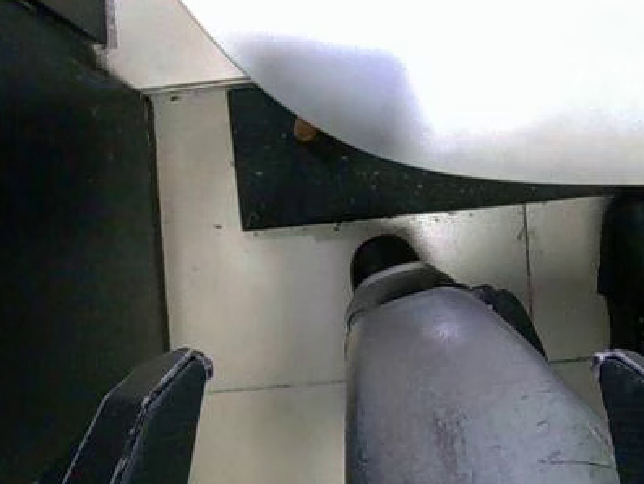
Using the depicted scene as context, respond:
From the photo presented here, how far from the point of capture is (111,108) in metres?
0.57

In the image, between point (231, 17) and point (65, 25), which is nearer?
point (231, 17)

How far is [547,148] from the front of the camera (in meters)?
0.19

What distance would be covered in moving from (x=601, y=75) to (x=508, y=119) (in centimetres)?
2.8

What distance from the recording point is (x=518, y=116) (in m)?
0.19

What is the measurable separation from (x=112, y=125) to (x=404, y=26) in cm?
43.6

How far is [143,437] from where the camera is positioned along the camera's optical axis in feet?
0.27

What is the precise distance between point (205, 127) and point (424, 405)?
19.92 inches

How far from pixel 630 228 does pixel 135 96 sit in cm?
45.8

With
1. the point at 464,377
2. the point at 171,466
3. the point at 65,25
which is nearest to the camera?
the point at 171,466

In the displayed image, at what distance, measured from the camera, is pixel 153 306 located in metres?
0.61

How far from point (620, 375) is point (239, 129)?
547mm

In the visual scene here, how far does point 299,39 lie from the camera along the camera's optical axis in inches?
7.44

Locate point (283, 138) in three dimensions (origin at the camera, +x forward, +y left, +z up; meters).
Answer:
(0.613, 0.035, 0.093)

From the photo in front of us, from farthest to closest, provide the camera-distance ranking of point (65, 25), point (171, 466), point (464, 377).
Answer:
point (65, 25) → point (464, 377) → point (171, 466)

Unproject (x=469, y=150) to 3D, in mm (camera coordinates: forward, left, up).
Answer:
(196, -44, 27)

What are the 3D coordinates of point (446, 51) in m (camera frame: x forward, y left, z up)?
(0.185, -0.035, 0.052)

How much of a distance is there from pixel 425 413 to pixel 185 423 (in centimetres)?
7.3

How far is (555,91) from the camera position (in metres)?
0.19

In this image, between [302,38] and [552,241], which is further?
[552,241]

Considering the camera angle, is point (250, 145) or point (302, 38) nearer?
point (302, 38)

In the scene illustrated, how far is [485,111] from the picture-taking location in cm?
19.1

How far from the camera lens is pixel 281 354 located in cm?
63.0
